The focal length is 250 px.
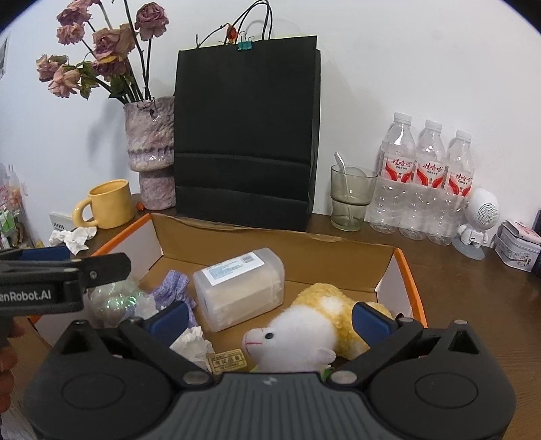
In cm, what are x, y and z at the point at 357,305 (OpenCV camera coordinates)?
(4.6, 3.3, 12.8)

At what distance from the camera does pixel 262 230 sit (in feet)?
0.960

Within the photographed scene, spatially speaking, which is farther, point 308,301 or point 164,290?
point 164,290

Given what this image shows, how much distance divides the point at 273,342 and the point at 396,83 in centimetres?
46.0

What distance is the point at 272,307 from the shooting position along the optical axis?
0.870 ft

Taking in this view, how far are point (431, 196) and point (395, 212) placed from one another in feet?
0.255

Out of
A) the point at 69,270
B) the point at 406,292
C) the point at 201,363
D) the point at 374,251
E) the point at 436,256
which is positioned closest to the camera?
the point at 69,270

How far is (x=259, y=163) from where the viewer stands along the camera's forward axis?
386mm

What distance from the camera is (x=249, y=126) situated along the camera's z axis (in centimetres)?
36.3

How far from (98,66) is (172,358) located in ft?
1.538

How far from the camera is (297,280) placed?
0.317 m

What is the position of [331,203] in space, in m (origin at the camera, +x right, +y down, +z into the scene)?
(0.121, -0.083, 0.498)

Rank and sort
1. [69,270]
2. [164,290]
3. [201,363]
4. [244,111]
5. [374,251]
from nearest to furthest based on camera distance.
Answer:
[69,270]
[201,363]
[164,290]
[374,251]
[244,111]

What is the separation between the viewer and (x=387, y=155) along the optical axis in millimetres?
378

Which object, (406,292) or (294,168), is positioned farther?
(294,168)

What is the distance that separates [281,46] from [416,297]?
14.49 inches

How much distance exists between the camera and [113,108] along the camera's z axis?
526 millimetres

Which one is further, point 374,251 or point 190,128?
point 190,128

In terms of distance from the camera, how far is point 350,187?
39.9 centimetres

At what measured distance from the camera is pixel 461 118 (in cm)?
33.0

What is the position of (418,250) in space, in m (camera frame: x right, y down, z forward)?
(0.264, 0.012, 0.399)

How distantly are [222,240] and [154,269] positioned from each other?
114mm

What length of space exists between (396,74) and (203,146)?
0.374 meters
